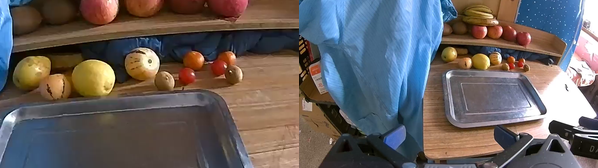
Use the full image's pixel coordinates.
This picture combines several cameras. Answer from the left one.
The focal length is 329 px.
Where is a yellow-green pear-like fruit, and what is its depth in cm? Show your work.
Position in the image: (31, 72)
Endpoints: (17, 87), (45, 56)
Span in pixels = √((45 − 17)² + (87 − 56)²) = 42 px
Real span ≈ 6.5 cm
Depth = focal length × real span ÷ span in pixels = 329 × 6.5 ÷ 42 = 50.9 cm
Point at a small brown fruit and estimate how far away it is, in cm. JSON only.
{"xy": [164, 80], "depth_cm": 45.1}
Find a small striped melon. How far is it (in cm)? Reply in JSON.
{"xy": [54, 86], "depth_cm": 43.8}
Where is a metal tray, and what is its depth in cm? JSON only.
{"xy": [231, 138], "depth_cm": 35.9}
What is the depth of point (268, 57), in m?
0.512
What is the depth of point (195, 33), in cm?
50.0
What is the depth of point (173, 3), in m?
0.503
